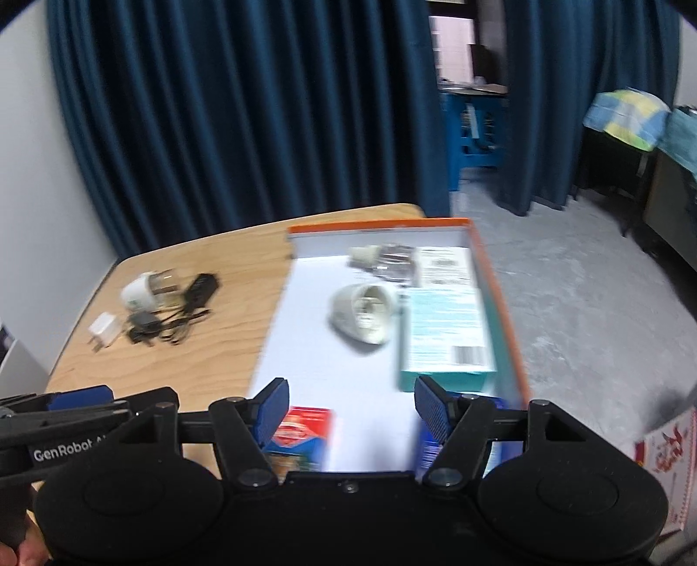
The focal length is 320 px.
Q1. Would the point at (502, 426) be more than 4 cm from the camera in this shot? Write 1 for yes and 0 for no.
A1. 1

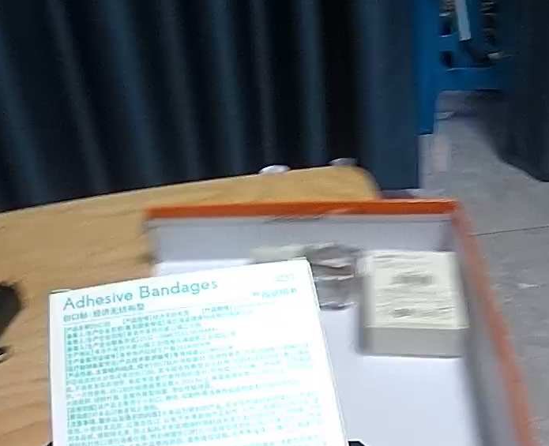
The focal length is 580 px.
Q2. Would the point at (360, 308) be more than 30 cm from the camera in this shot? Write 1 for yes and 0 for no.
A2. 1

